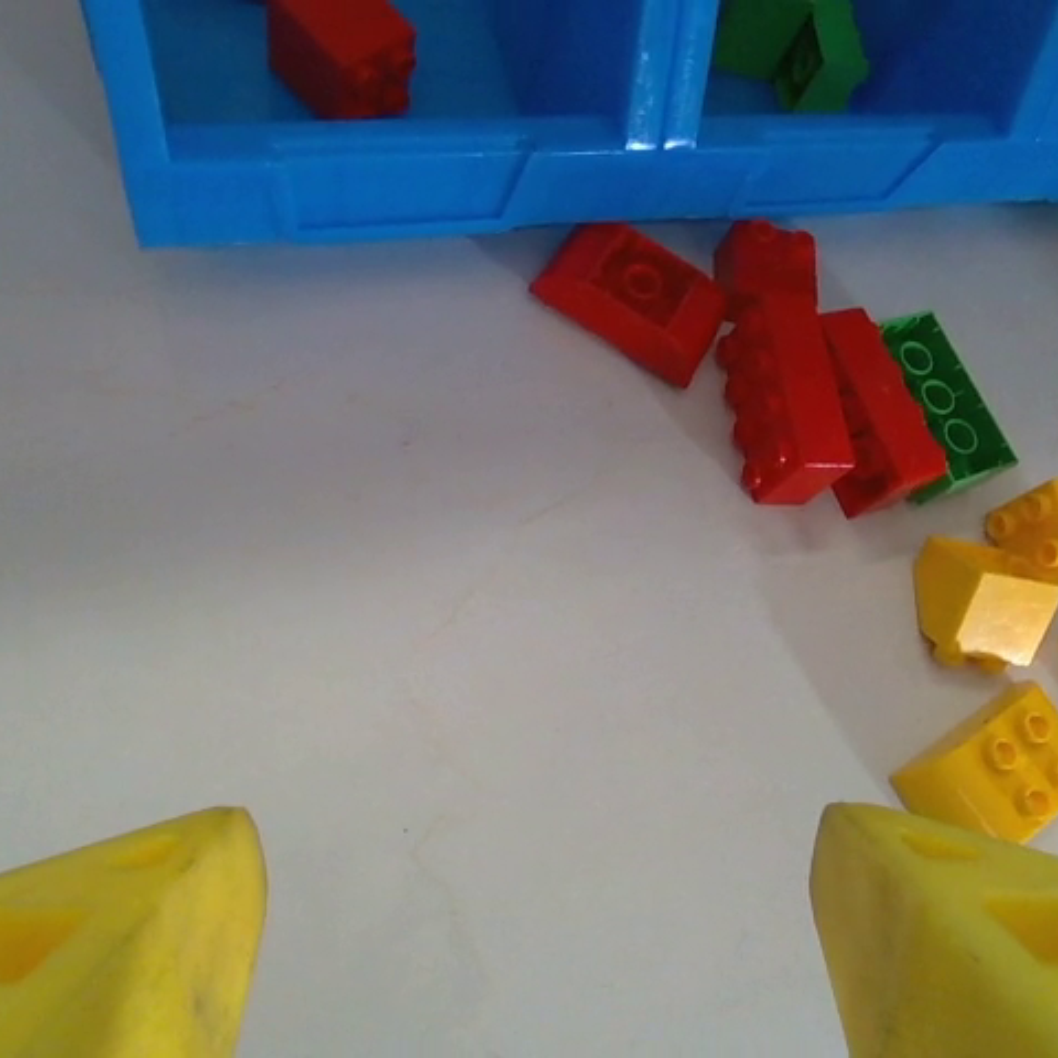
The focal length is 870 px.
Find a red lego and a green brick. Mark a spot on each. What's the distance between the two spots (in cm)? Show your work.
Red lego: pixel (642, 298), depth ≈ 28.3 cm
Green brick: pixel (759, 31), depth ≈ 34.4 cm
Difference in the image plane ≈ 13.6 cm
Depth difference = 34.4 − 28.3 = 6.1 cm
Total distance = √(difference in the image plane² + depth difference²) = √(13.6² + 6.1²) = 14.9 cm
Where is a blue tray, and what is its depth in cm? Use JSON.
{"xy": [534, 155], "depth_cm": 25.1}
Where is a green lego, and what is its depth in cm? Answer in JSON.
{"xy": [959, 419], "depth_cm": 29.8}
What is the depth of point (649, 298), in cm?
28.4
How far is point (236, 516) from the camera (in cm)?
24.6
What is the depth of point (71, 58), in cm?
28.9
